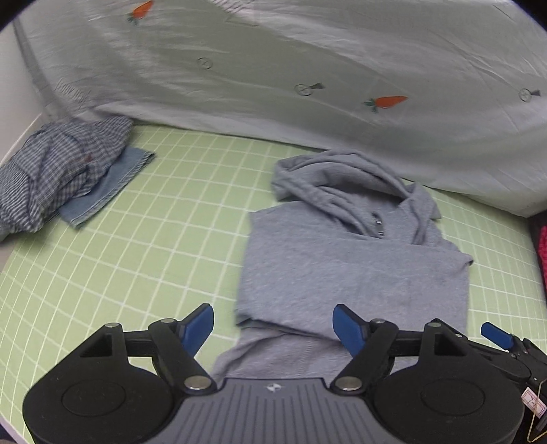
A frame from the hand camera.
Give me the depth of the small white logo at (274, 386). Report lengths in centimeters. No need to be exact. Digits only.
6
What's the z-distance of the green bed at (137, 246) from the camera? Report lengths in centimeters. No need to be exact. Digits only.
32
How far is the grey hoodie at (352, 273) from me, looking through this camera? Report lengths in centimeters. No need to be exact. Digits only.
31
Check if the spot at pixel (325, 255) is closer to camera than the spot at pixel (206, 319). True or false?
False.
How far away from the viewer does the pale grey bed sheet at (307, 68) sit? Report lengths in centimeters. No need to be exact. Digits only.
32
Where along the depth axis is the spot at pixel (424, 64), counting from the camera? Report lengths in centimeters. No need to be exact. Digits only.
25
Tell me the distance between the spot at pixel (206, 319) and the grey hoodie at (352, 273). Report lengths in centimeters. No need to be exact. Digits only.
23
